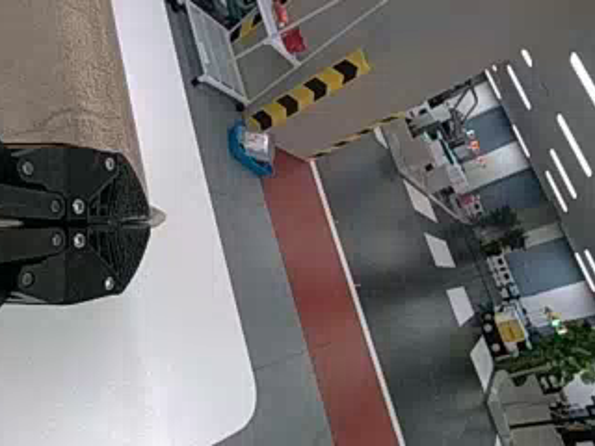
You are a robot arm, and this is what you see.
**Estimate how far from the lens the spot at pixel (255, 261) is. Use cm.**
Around 199.8 centimeters.

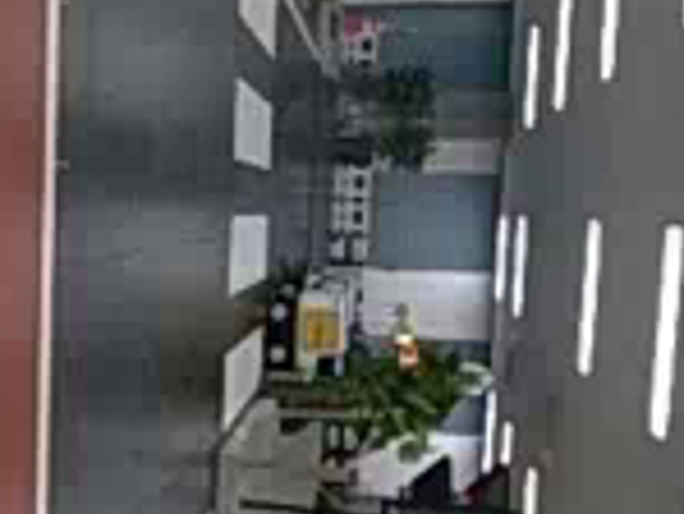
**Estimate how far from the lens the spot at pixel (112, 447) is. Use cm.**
Around 397.4 centimeters.

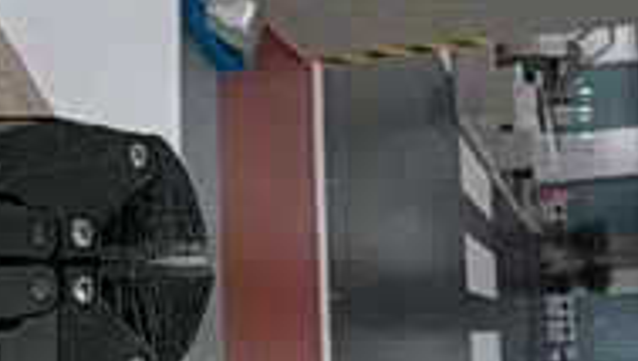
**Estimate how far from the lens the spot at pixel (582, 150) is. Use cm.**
Around 1335.6 centimeters.

